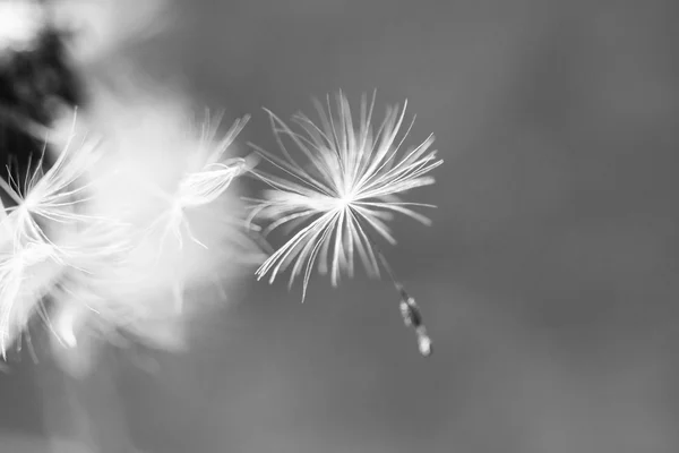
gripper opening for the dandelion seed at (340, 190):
14 mm
